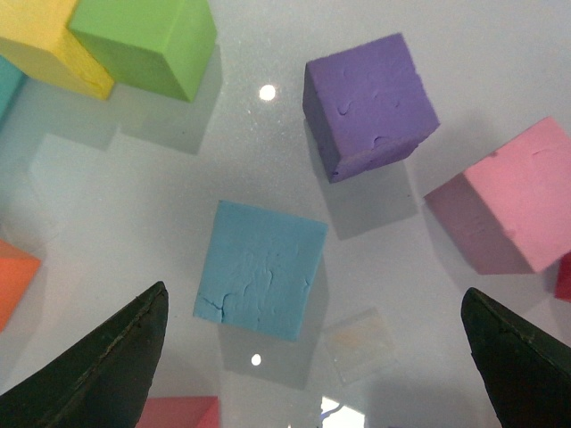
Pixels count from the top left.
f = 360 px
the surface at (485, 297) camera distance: 93 millimeters
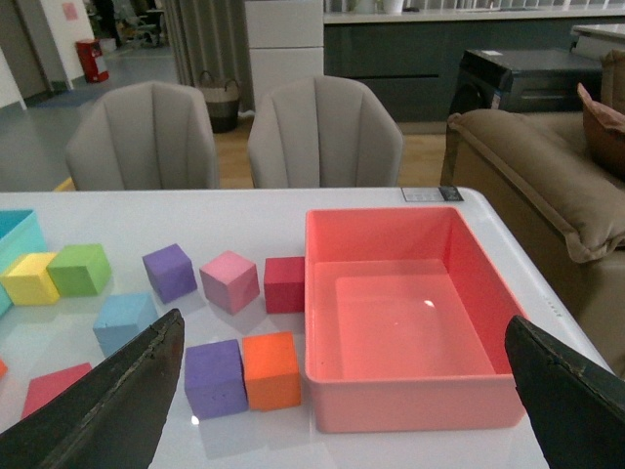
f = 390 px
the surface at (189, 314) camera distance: 592 millimeters
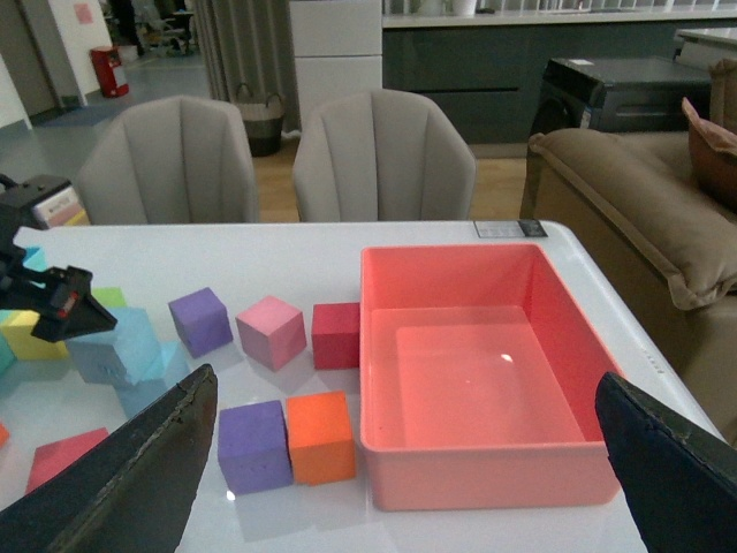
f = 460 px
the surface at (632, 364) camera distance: 584 millimeters
